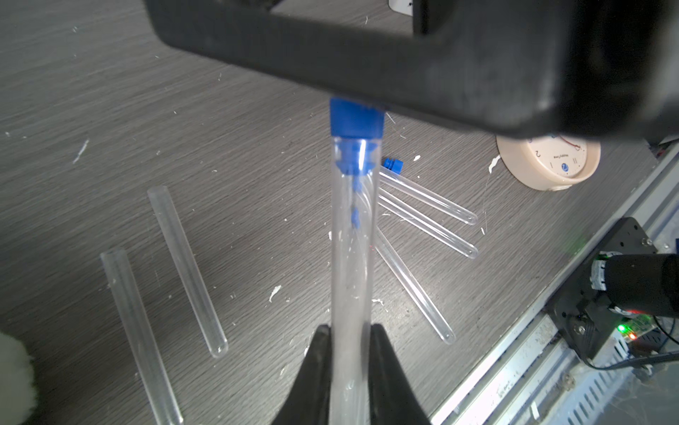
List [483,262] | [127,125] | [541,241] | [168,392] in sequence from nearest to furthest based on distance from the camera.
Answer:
[168,392] < [127,125] < [483,262] < [541,241]

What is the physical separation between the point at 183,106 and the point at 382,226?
237 millimetres

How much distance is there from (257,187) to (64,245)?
0.159 metres

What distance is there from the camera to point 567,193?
0.327 metres

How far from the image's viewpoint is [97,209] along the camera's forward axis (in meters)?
0.207

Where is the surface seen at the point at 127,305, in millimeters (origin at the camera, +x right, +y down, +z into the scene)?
(-180, 78, 197)

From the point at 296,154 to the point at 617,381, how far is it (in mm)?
443

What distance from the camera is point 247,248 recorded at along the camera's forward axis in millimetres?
226

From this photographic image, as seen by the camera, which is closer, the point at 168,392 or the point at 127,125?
the point at 168,392

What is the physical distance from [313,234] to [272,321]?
0.084 m

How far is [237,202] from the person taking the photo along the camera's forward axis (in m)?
0.233

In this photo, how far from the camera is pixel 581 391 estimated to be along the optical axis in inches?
10.41

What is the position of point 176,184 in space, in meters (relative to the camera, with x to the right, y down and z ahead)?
(-0.158, -0.019, 0.225)

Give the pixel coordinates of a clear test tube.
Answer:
[353, 250]

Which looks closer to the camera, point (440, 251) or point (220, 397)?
point (220, 397)

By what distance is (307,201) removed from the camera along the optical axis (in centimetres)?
24.8

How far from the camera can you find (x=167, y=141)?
0.231 m

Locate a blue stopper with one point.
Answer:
[356,117]

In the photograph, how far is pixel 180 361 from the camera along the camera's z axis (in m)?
0.197
